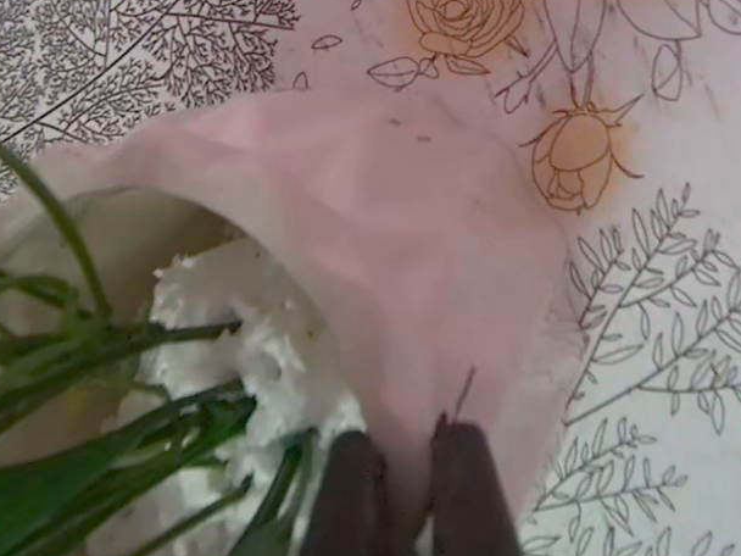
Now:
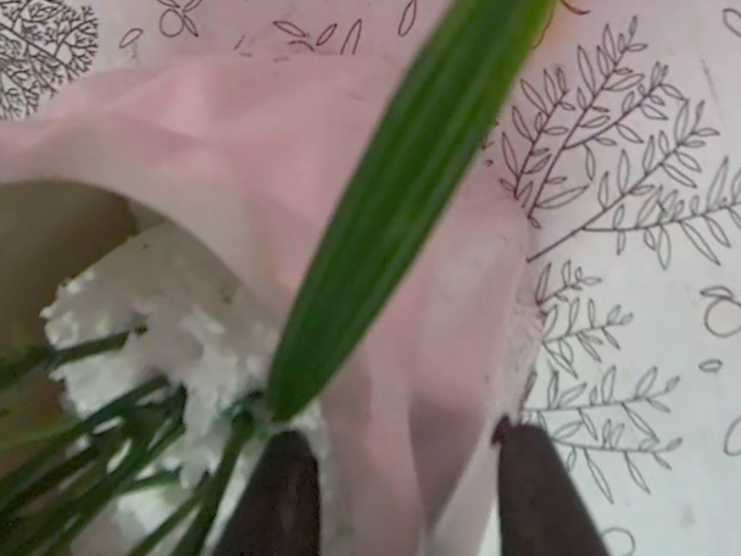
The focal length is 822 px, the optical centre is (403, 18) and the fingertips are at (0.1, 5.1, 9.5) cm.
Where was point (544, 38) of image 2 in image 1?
[600, 198]
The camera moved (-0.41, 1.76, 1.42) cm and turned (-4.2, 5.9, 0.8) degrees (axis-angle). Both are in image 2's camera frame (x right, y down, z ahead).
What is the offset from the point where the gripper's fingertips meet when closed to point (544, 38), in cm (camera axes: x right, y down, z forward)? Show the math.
In image 1: (600, 198)
Lens distortion: small, but non-square pixels can throw off triangulation
Estimated depth ≈ 15.5 cm
Right of the camera = (x - centre x) · depth / focal length = (544 - 403) · 15.5 / 822 = 2.7 cm
Down from the camera = (y - centre y) · depth / focal length = (38 - 18) · 15.5 / 822 = 0.4 cm
Offset = (right, down, depth) - fingertips = (2.7, 0.4, 15.5) - (0.1, 5.1, 9.5) = (2.6, -4.7, 6.0) cm
Between the fingers? no
